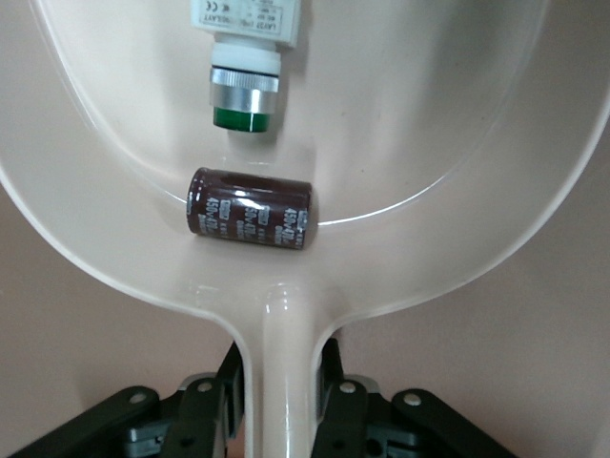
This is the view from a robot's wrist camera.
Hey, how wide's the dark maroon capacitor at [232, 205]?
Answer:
roughly 28 millimeters
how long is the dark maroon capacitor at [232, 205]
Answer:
roughly 51 millimeters
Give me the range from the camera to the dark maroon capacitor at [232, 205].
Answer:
roughly 154 millimeters
